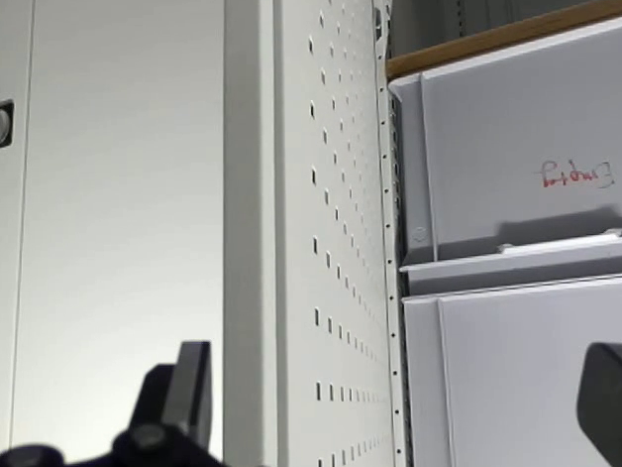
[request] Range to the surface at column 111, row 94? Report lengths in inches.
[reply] 46.1
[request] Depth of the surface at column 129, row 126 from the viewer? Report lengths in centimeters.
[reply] 113.7
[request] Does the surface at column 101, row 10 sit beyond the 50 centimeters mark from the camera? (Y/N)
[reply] Y
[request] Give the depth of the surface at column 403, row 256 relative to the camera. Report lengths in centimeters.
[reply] 94.6
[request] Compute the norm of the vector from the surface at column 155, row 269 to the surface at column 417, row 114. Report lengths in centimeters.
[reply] 45.7
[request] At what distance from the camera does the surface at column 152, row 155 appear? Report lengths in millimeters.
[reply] 1103
